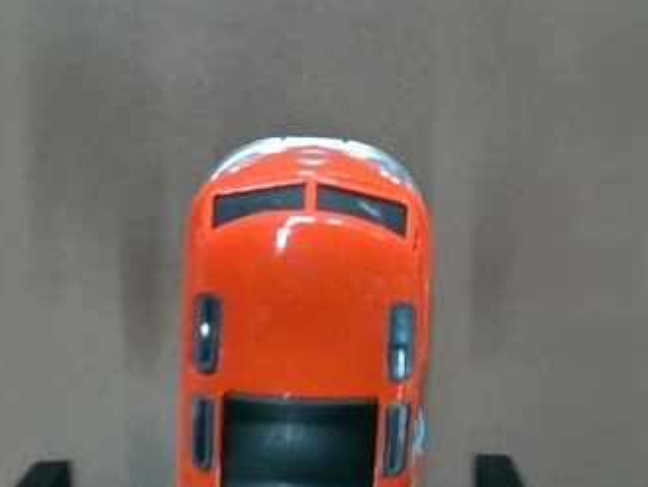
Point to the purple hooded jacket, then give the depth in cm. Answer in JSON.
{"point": null, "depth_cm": null}
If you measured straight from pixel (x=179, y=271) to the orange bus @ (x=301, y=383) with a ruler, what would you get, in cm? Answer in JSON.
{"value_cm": 5.8}
